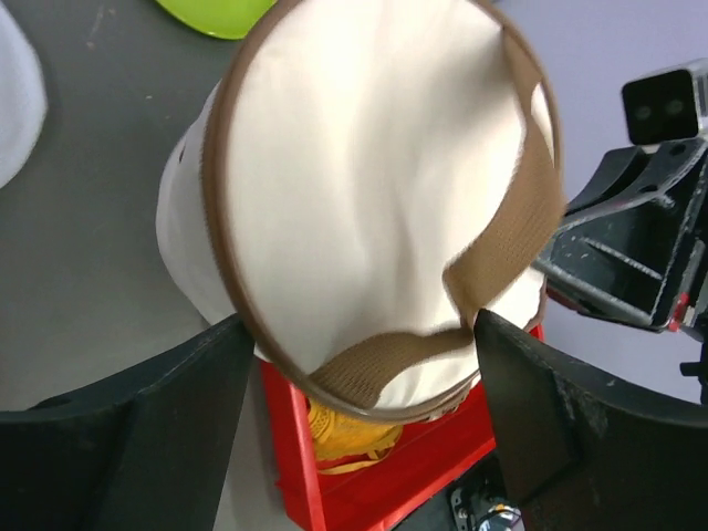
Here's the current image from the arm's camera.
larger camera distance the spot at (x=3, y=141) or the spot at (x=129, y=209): The spot at (x=129, y=209).
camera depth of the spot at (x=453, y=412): 0.592 m.
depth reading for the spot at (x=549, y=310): 0.848 m.
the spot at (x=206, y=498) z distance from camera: 0.104 m.
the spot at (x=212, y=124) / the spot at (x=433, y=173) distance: 0.078 m.
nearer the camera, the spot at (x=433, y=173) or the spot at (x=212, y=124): The spot at (x=212, y=124).
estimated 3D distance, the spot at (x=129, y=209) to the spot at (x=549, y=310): 0.761 m.
